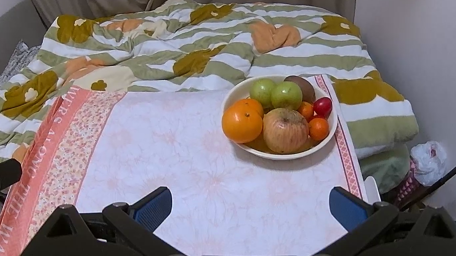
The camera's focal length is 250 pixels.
**Question:** The bowl at [333, 129] would linger in the frame longest under a pan in which direction, right or left?
**Answer:** Right.

**Question:** If the camera swivels sideways, in which direction, left or right, is the bowl at [333, 129] lost before it is ever centred?
**Answer:** Left.

